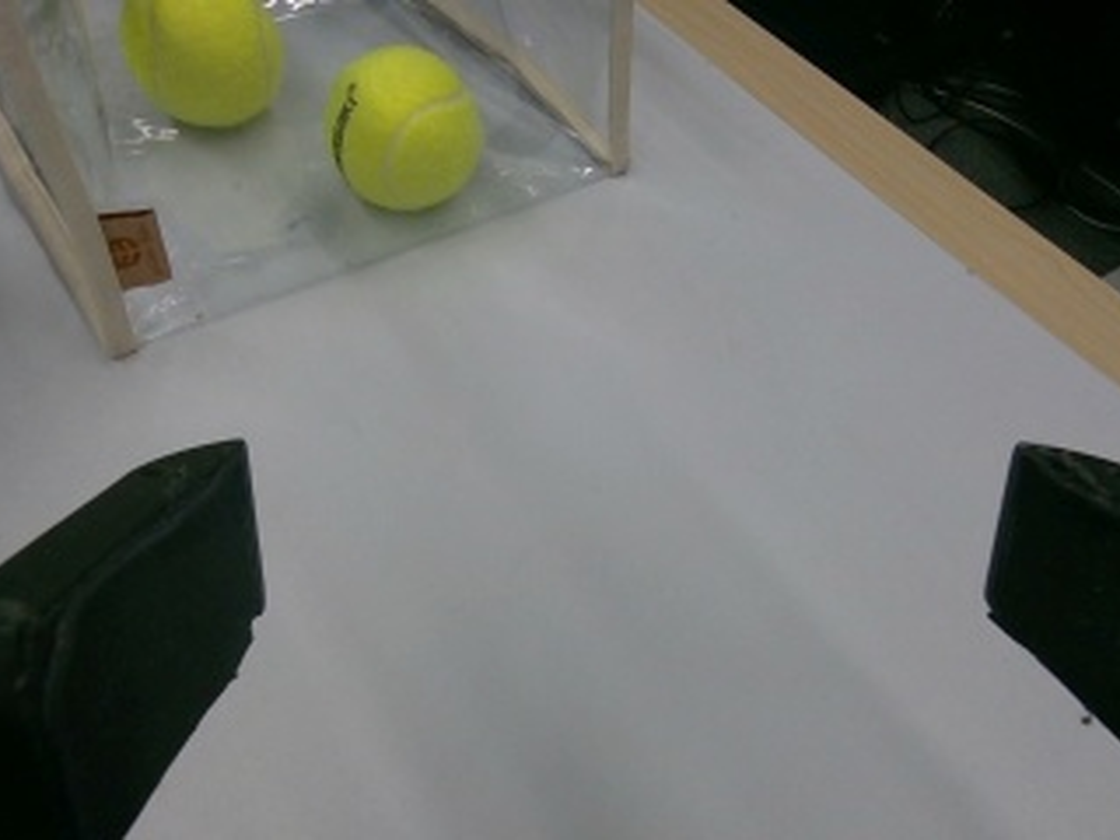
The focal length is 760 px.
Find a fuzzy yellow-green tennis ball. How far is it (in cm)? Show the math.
Location: (201, 43)
Edges: (127, 64), (281, 64)
Apparent size = 281 - 127 = 154 px
Actual size ≈ 6.3 cm
Depth = focal length × actual size / apparent size = 760 × 6.3 / 154 = 31.1 cm
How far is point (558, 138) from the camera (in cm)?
39.6
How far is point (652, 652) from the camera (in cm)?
24.7
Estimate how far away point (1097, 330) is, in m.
0.392
